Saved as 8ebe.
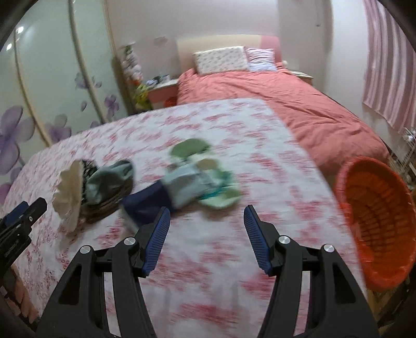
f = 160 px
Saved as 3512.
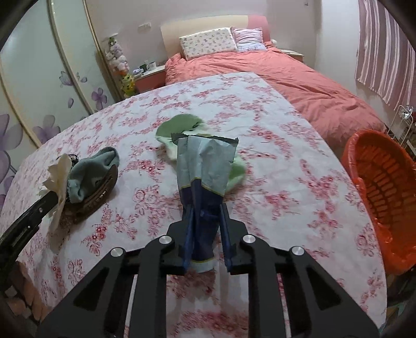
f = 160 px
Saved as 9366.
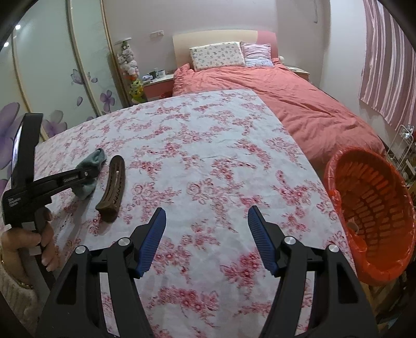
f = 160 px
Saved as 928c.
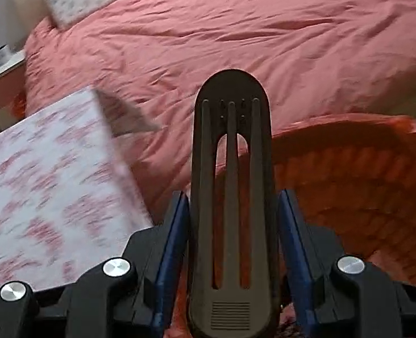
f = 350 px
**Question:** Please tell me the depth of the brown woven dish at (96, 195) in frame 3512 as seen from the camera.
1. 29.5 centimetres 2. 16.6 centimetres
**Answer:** 2.

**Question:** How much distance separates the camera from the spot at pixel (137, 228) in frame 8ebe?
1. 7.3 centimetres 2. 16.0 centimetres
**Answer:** 2.

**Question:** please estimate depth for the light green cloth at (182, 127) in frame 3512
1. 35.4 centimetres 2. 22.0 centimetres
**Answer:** 2.

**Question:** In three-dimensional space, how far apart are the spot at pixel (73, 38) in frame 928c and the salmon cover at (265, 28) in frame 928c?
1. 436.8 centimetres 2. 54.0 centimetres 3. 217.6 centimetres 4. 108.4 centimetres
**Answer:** 4.

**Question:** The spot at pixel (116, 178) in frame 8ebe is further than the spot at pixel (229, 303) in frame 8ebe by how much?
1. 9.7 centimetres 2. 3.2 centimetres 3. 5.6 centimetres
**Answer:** 1.

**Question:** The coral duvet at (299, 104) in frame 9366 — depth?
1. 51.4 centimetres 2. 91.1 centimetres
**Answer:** 2.

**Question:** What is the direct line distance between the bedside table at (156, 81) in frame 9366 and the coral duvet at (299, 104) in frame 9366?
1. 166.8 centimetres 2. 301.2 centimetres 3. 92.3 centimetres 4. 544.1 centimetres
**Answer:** 1.

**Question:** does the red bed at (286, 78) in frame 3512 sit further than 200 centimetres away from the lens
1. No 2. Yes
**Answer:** 1.

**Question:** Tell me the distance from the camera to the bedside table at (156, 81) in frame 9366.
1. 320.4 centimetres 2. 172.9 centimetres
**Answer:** 2.

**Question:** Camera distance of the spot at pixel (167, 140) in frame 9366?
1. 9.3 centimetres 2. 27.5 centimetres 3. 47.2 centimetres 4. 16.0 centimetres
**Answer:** 2.

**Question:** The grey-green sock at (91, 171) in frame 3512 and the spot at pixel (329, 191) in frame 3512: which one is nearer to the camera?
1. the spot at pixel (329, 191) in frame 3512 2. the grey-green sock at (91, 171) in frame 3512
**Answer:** 1.

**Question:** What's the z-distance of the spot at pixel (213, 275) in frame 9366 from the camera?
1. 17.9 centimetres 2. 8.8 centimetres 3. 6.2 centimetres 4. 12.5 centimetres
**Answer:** 4.

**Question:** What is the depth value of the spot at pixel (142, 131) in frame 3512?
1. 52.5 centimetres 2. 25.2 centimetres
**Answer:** 2.

